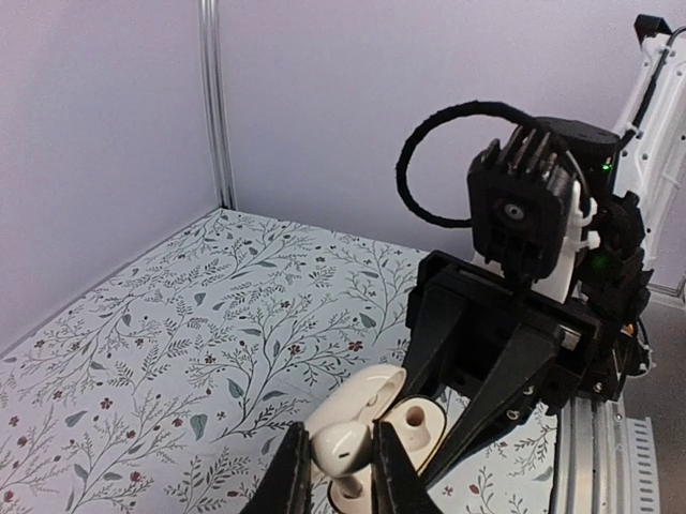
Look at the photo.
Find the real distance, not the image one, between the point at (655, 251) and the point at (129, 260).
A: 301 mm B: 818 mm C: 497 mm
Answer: B
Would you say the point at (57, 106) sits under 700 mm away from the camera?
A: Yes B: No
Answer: A
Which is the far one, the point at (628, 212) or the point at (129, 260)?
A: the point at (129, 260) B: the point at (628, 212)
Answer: A
